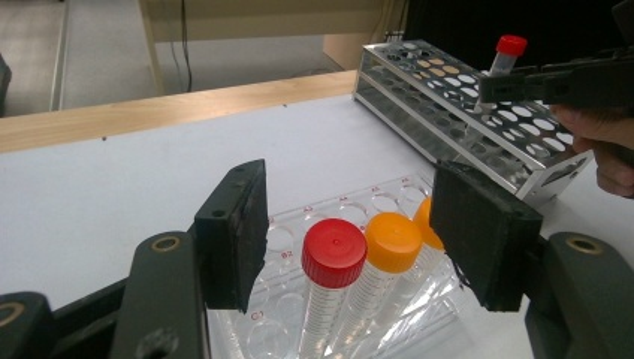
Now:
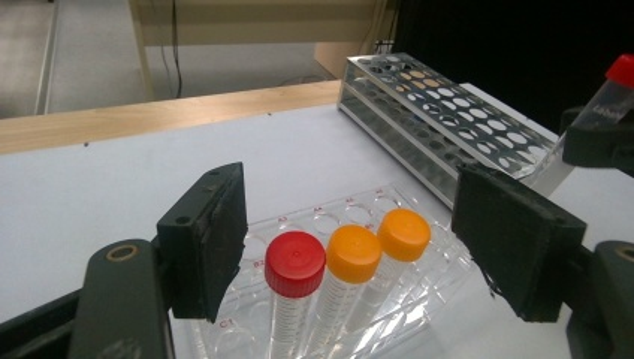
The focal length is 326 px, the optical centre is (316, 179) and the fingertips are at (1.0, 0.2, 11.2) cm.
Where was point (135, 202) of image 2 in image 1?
[154, 195]
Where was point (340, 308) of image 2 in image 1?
[375, 300]
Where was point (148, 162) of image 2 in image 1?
[166, 155]
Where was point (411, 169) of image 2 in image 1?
[431, 159]
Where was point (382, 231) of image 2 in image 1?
[420, 218]
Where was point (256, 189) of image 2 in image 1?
[275, 181]
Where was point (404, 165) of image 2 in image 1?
[424, 154]
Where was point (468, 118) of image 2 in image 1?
[491, 105]
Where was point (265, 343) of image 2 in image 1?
[294, 335]
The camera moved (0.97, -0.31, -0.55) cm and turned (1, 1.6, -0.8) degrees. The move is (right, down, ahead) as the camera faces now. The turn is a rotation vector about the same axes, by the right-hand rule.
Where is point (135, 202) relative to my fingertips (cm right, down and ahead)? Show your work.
Same point in image 1: (154, 195)
Lens distortion: small
With the camera's turn undone = (154, 195) rotated by (-1, -1.6, 0.8) degrees = (142, 199)
Shift in x = 142 - 135 = 7 px, too small to triangulate
Estimated depth: about 27.6 cm
Right of the camera: about -15.5 cm
Down from the camera: about 2.0 cm
Offset = (right, down, depth) - fingertips = (-15.5, 2.0, 27.6) - (1.0, 0.2, 11.2) = (-16.5, 1.8, 16.4) cm
Is that point where the fingertips would close? no
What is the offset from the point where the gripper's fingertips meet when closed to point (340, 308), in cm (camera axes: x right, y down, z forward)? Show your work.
Same point in image 1: (375, 300)
Lens distortion: small
With the camera's turn undone = (375, 300) rotated by (-1, -1.6, 0.8) degrees = (364, 307)
Shift in x = 364 - 340 = 24 px
Pixels from centre = 364 - 316 = 48 px
Depth = (focal length * move right - pixels from centre * move ahead) / shift = (326 * 0.97 - 48 * (-0.55)) / 24 = (316.22 - (-26.4)) / 24 = 342.62 / 24 = 14.3 cm
Right of the camera = (x - centre x) * depth / focal length = (340 - 316) * 14.3 / 326 = 1.1 cm
Down from the camera = (y - centre y) * depth / focal length = (308 - 179) * 14.3 / 326 = 5.7 cm
Offset = (right, down, depth) - fingertips = (1.1, 5.7, 14.3) - (1.0, 0.2, 11.2) = (0.1, 5.5, 3.1) cm
Is that point where the fingertips would close? no
